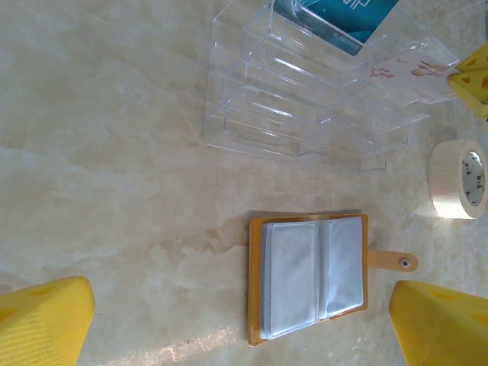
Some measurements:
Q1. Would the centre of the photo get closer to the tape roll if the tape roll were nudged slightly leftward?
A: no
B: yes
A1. B

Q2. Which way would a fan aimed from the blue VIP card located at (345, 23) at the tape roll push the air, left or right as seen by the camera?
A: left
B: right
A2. B

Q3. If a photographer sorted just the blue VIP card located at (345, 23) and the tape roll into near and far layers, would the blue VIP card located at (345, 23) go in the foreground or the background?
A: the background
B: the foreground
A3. B

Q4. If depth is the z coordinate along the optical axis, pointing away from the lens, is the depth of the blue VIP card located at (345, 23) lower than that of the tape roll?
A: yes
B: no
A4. A

